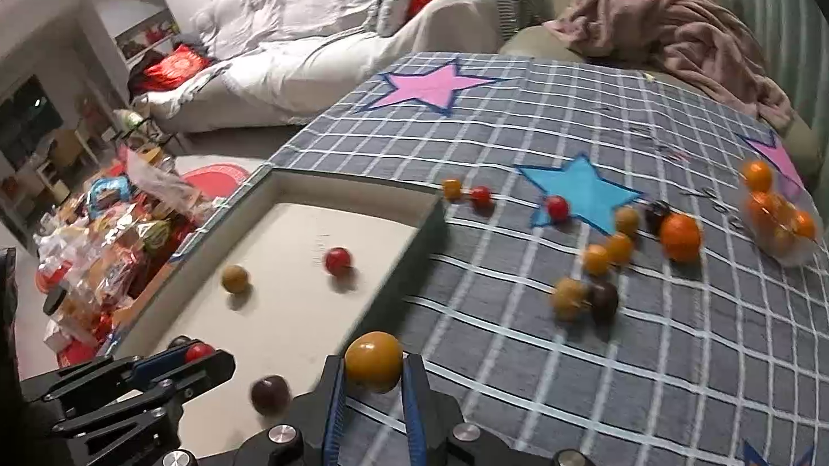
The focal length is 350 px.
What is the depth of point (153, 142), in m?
2.09
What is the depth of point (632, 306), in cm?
19.7
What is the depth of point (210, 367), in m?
0.17
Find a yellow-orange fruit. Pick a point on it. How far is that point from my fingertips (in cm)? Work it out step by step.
Where the fingertips would meet: pixel (374, 376), depth ≈ 12.9 cm
Yellow-orange fruit: pixel (373, 361), depth ≈ 11.4 cm
Forward = object depth − fingertip depth = 11.4 − 12.9 = -1.5 cm
Right of the fingertips ≈ 0.0 cm
Down from the fingertips ≈ -0.9 cm
Straight-line distance = √(forward² + right² + down²) = √((-1.5)² + 0.0² + (-0.9)²) = 1.7 cm
